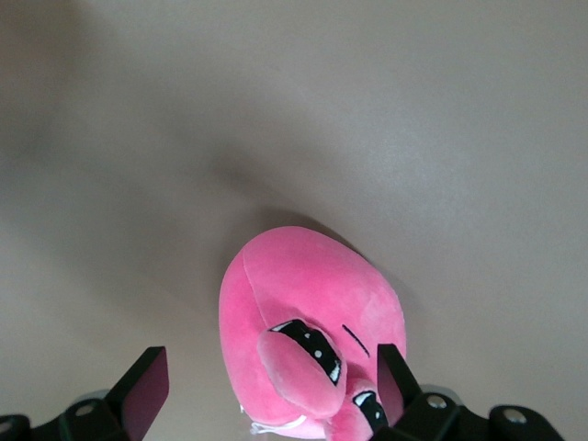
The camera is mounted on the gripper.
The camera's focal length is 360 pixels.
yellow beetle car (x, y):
no yellow beetle car in this image
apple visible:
no
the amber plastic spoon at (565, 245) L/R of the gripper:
can't see any amber plastic spoon
